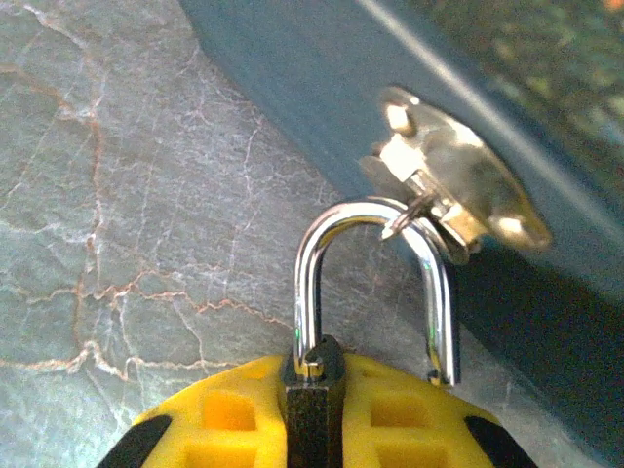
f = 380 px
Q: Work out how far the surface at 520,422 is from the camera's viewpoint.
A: 9.4cm.
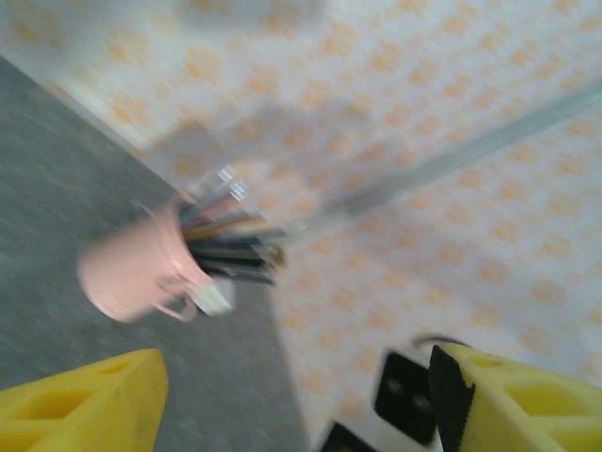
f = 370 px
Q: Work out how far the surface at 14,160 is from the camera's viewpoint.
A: 34.5cm.
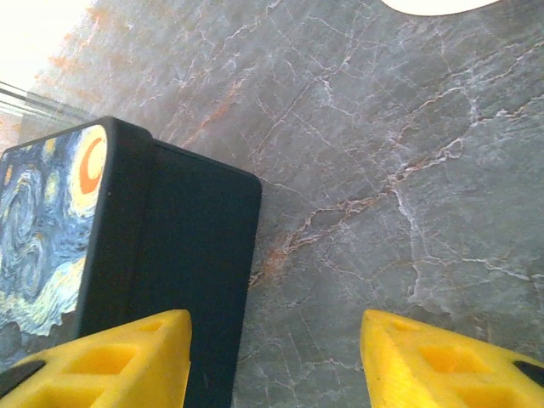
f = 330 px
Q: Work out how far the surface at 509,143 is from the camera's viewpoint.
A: 10.0cm.
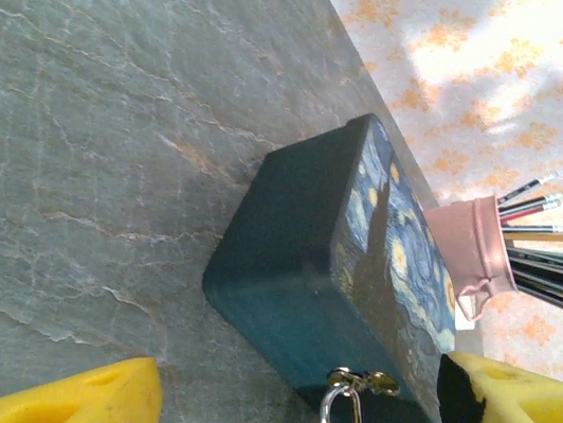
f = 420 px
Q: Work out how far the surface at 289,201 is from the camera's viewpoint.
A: 21.1cm.
